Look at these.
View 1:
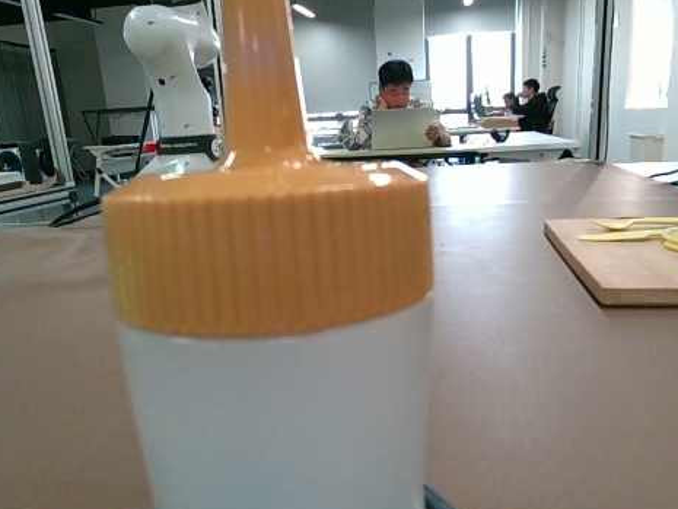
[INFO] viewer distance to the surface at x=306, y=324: 7.0 cm.
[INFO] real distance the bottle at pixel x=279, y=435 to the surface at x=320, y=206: 3.0 cm.
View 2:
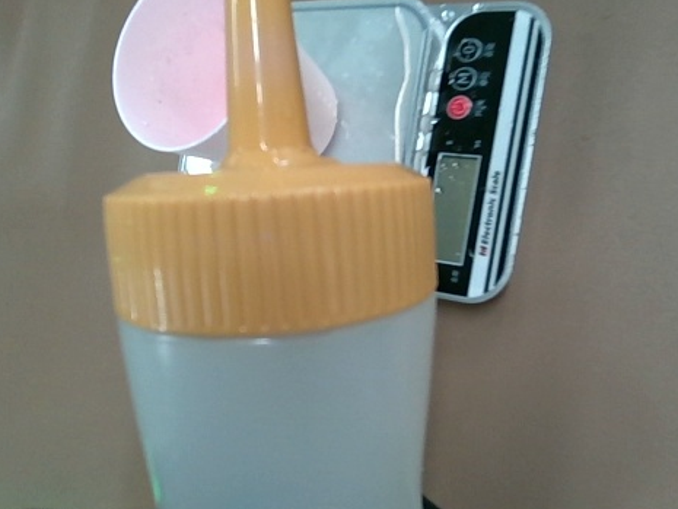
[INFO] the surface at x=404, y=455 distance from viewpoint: 12.9 cm.
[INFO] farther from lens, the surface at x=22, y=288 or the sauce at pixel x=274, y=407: The surface at x=22, y=288.
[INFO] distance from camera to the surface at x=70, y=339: 42.5 cm.
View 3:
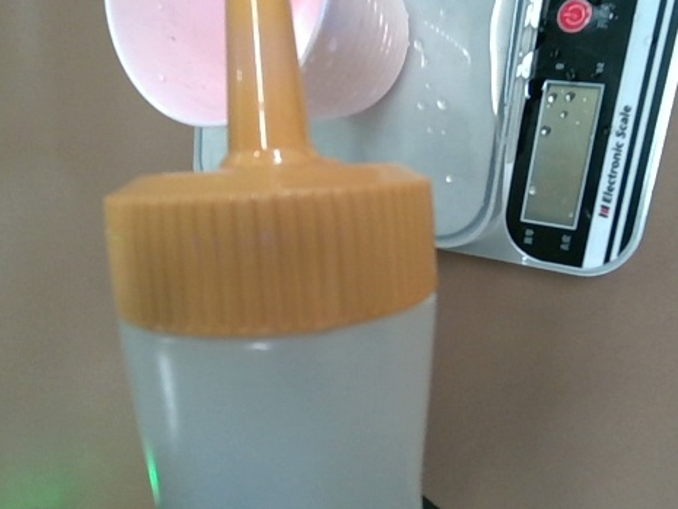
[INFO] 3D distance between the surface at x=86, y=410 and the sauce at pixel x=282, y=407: 37.8 cm.
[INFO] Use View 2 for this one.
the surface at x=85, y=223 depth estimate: 42.7 cm.
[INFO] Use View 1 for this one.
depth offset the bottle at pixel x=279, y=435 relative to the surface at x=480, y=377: -29.0 cm.
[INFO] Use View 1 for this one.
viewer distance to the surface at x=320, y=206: 6.9 cm.
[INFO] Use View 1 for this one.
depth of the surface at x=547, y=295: 51.7 cm.
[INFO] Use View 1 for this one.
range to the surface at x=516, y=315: 46.7 cm.
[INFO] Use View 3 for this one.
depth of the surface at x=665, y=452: 23.0 cm.
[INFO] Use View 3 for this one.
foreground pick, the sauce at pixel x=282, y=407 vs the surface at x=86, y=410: The sauce at pixel x=282, y=407.
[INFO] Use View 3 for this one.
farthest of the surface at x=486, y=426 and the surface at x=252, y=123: The surface at x=486, y=426.
